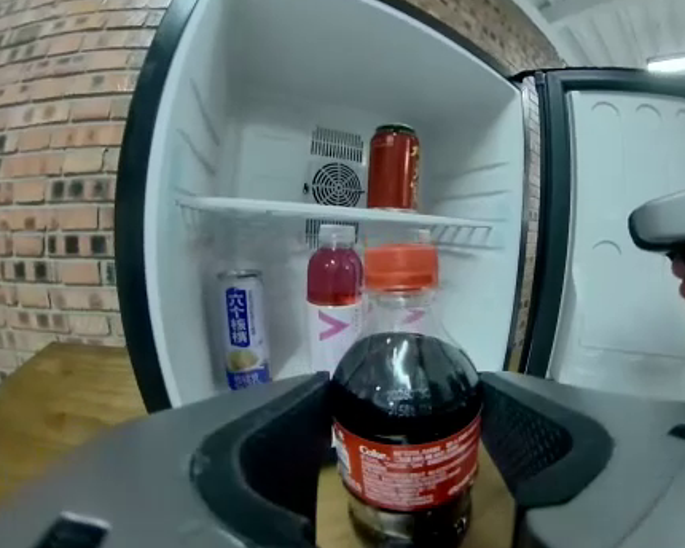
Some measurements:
**Question:** Looking at this photo, what's the depth of the point at column 389, row 128?
**Answer:** Approximately 10.1 inches.

**Question:** From the camera, how far is the blue-white can?
**Answer:** Approximately 9.7 inches.

**Question:** Depth to the red can, please.
**Answer:** Approximately 10.3 inches.

